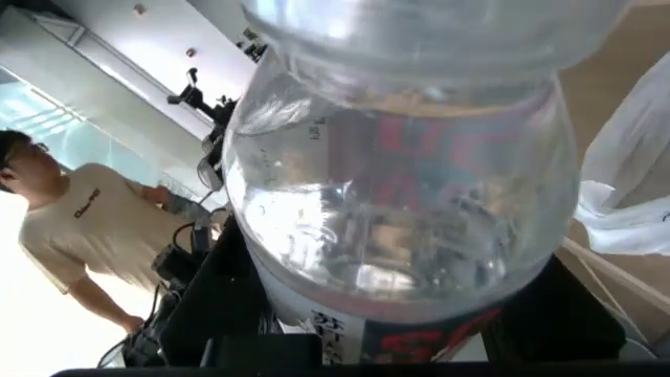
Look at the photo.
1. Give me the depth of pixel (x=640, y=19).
0.677 meters
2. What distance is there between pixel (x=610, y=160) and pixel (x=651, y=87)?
0.139 meters
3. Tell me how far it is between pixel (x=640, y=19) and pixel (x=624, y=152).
0.368 meters
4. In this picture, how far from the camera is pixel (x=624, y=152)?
0.508 meters
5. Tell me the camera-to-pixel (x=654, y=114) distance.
0.514 meters
